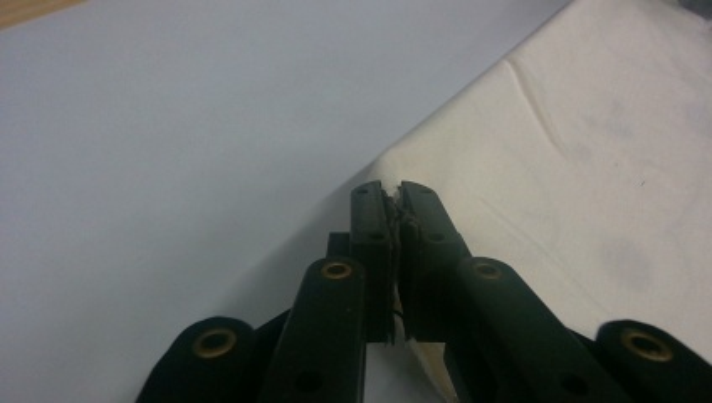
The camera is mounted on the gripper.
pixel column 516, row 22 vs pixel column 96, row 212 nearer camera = pixel column 96, row 212
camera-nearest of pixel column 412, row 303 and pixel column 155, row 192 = pixel column 412, row 303
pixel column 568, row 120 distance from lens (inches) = 7.0
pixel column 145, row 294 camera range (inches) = 4.6
